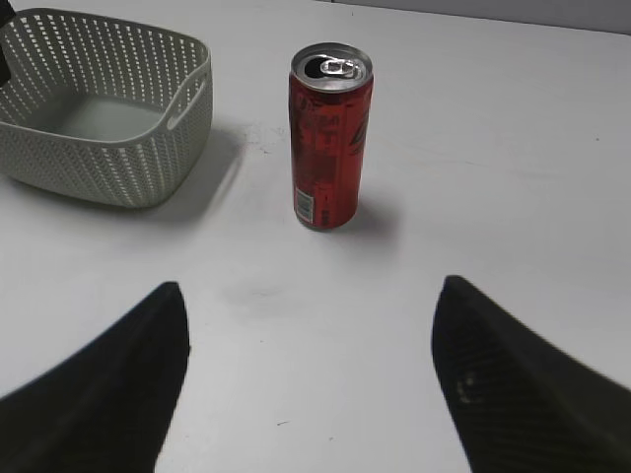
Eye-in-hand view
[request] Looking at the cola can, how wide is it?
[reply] 2.0 inches
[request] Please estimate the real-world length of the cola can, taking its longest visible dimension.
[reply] 5.6 inches
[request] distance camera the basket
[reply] 19.2 inches
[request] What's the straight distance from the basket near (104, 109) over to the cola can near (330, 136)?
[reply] 11.3 inches
